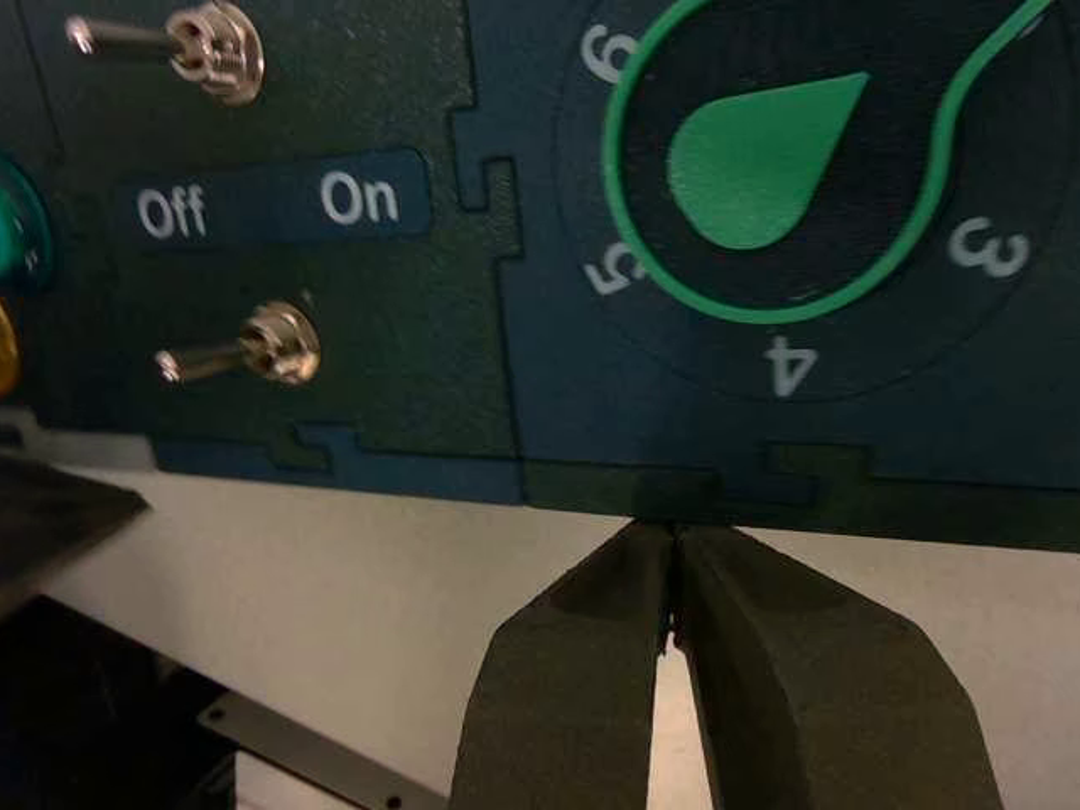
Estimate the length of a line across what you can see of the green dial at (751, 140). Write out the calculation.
Physical size ~ 2.1 cm
Edges: (693, 113), (824, 174)
Size in the image = sqrt((824 - 693)**2 + (174 - 113)**2) = 145 px
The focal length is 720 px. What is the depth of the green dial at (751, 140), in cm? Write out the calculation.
Depth = focal length * physical size / size in the image = 720 * 2.1 / 145 = 10.4 cm
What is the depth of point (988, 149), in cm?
9.2
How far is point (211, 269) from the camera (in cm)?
14.2
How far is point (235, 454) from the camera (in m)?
0.157
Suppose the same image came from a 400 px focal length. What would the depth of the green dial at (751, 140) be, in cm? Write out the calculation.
Depth = focal length * physical size / size in the image = 400 * 2.1 / 145 = 5.8 cm
